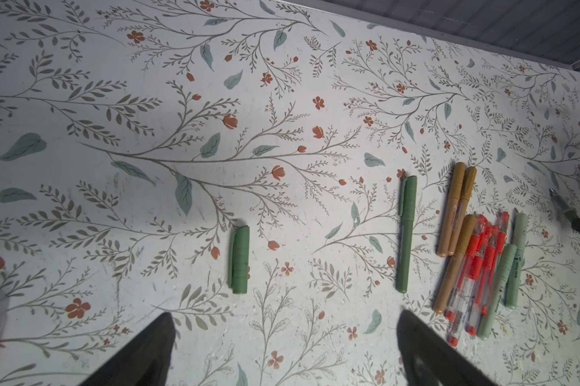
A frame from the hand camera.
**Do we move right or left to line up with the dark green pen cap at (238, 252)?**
left

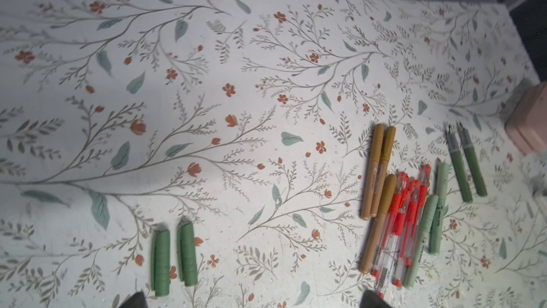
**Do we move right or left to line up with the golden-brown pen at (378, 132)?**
right

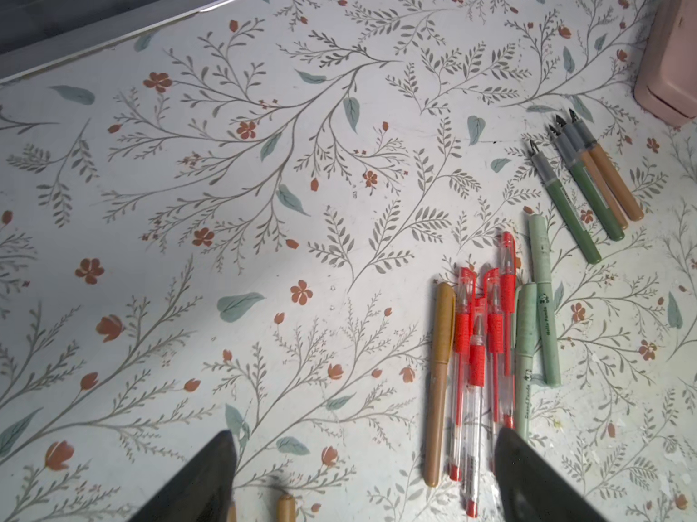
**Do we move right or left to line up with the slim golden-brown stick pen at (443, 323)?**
right

